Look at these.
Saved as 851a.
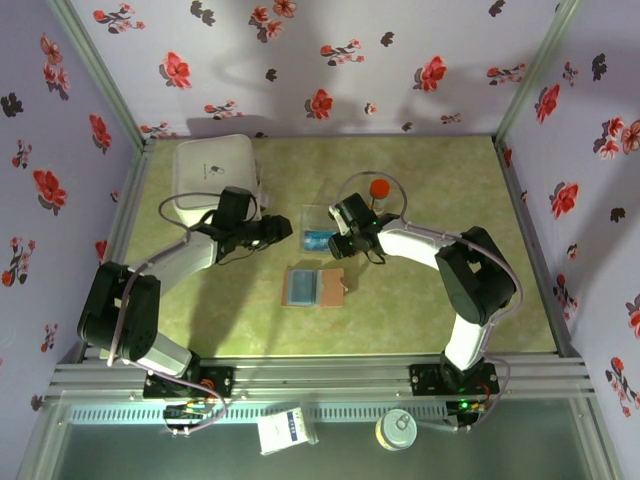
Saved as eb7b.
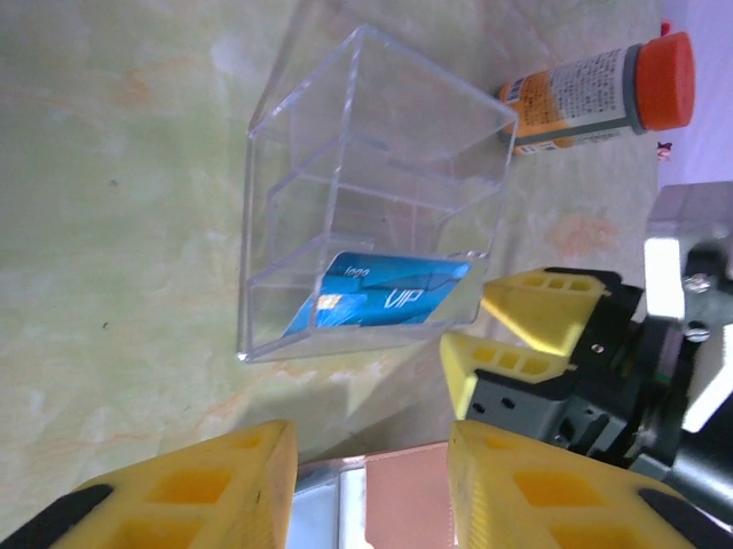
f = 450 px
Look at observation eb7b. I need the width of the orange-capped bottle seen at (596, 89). 0.050 metres.
